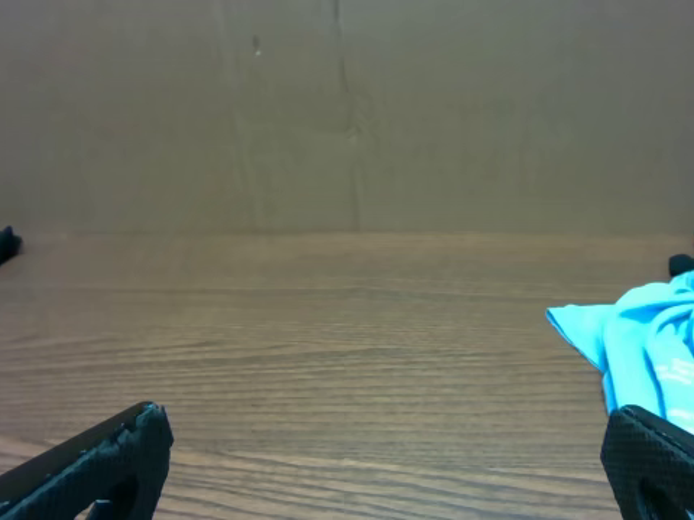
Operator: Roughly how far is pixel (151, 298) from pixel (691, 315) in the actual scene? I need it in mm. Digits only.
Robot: 517
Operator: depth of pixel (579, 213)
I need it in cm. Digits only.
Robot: 57.6
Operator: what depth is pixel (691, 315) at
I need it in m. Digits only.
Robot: 0.342
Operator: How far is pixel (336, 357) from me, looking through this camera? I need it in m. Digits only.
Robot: 0.407
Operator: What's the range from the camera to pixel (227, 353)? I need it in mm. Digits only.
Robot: 430
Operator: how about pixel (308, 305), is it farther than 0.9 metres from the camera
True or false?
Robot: false
